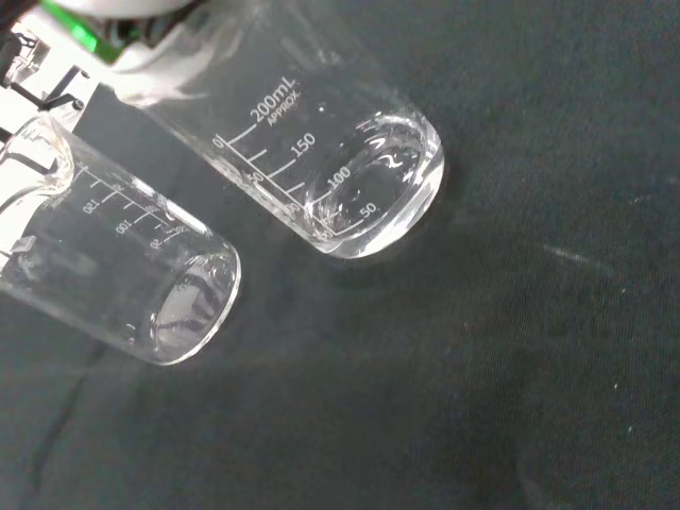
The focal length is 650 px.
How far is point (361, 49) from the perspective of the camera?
21.0 cm

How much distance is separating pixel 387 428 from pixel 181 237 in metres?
0.129

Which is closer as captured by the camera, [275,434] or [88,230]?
[275,434]

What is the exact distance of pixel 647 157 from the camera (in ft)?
0.595

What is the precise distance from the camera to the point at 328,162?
20.9cm

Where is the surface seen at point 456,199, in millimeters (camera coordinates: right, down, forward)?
(39, -19, 221)

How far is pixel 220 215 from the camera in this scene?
32.5cm

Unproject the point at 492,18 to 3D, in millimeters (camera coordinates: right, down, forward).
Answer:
(60, -96, 263)

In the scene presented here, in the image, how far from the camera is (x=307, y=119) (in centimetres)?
19.8

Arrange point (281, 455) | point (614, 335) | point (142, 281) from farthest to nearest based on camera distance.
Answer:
point (142, 281) > point (281, 455) > point (614, 335)

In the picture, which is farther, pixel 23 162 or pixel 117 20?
pixel 23 162

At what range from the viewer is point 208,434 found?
239 millimetres

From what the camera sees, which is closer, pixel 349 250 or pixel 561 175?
pixel 561 175

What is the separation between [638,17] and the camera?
212mm

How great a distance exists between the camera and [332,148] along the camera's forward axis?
8.12 inches

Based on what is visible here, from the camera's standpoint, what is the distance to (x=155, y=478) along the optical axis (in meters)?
0.245

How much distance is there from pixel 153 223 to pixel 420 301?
0.117 metres

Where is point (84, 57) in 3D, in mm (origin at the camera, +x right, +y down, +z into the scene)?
(-67, -51, 169)

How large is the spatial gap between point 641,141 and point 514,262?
49 mm

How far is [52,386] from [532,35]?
11.22 inches

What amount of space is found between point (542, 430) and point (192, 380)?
15.1 centimetres

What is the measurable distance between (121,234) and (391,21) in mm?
165

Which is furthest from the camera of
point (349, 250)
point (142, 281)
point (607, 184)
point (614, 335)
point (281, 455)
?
point (142, 281)
